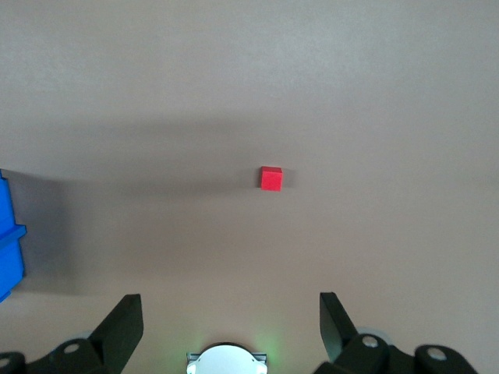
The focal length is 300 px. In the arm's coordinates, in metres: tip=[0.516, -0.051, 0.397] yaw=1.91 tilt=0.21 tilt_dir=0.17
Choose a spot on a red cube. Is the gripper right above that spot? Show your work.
Red cube: pixel (270, 178)
Spot straight below the gripper: (250, 150)
Gap right in the image ~ 0.034 m
Gap up in the image ~ -0.045 m
Image right, in the arm's axes = (cos(yaw), sin(yaw)) = (cos(1.91), sin(1.91)) = (-0.333, 0.943)
Image up, in the arm's axes = (-sin(yaw), cos(yaw)) = (-0.943, -0.333)
Move = gap right * image right + gap up * image up = 0.034 * (-0.333, 0.943) + (-0.045) * (-0.943, -0.333) = (0.031, 0.047) m
Target = tip + move = (0.516, -0.051) + (0.031, 0.047) = (0.547, -0.004) m
Distance to move = sqrt(0.031**2 + 0.047**2) = 0.056 m
Lined up (within 0.02 m)? 0.056 >= 0.02, so no
